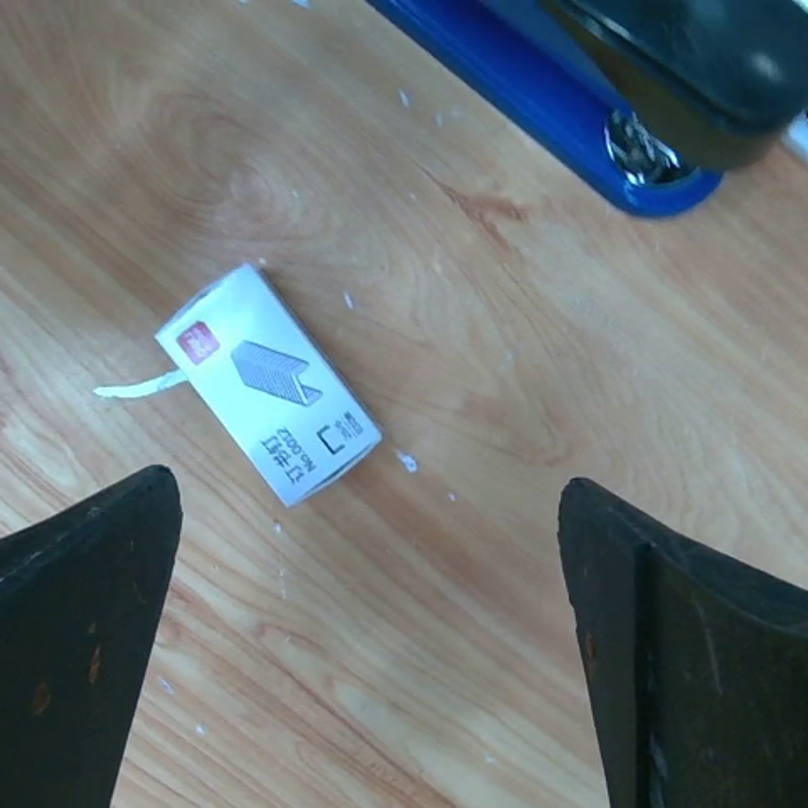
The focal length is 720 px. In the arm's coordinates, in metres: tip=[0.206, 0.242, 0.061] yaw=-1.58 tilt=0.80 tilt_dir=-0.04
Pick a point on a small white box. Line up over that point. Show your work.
Small white box: at (275, 394)
Where the gripper would land: (368, 461)
Error right in the picture ≈ -0.023 m
Error up in the picture ≈ 0.018 m
Picture right, in the arm's axes = (cos(yaw), sin(yaw)) = (cos(-1.58), sin(-1.58)) = (-0.009, -1.000)
Picture up, in the arm's axes = (-sin(yaw), cos(yaw)) = (1.000, -0.009)
Move = error right · picture right + error up · picture up = -0.023 · (-0.009, -1.000) + 0.018 · (1.000, -0.009) = (0.018, 0.023) m
Target = tip + move = (0.206, 0.242) + (0.018, 0.023) = (0.224, 0.265) m
Length of the move = √(0.018² + 0.023²) = 0.029 m
Lined up already (within 0.02 m)? 0.029 ≥ 0.02, so no
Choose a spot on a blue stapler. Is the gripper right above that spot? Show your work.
Blue stapler: at (657, 88)
Where the gripper would land: (368, 461)
Error right in the picture ≈ 0.056 m
Error up in the picture ≈ 0.079 m
Picture right, in the arm's axes = (cos(yaw), sin(yaw)) = (cos(-1.58), sin(-1.58)) = (-0.009, -1.000)
Picture up, in the arm's axes = (-sin(yaw), cos(yaw)) = (1.000, -0.009)
Move = error right · picture right + error up · picture up = 0.056 · (-0.009, -1.000) + 0.079 · (1.000, -0.009) = (0.078, -0.057) m
Target = tip + move = (0.206, 0.242) + (0.078, -0.057) = (0.284, 0.185) m
Length of the move = √(0.078² + (-0.057)²) = 0.097 m
Lined up (within 0.02 m)? 0.097 ≥ 0.02, so no
